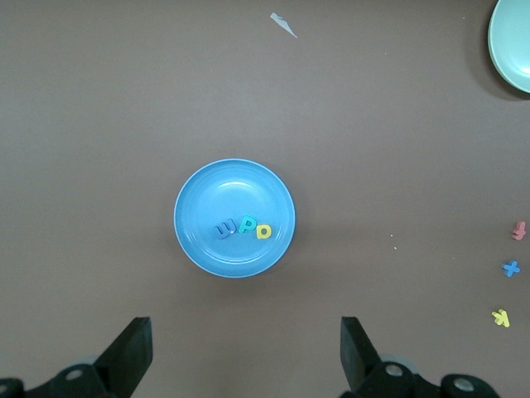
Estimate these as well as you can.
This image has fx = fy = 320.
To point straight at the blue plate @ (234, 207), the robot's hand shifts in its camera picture up.
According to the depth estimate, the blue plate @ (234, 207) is 0.541 metres from the camera.
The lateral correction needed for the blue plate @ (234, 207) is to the left.
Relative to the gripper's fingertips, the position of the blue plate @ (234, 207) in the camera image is higher.
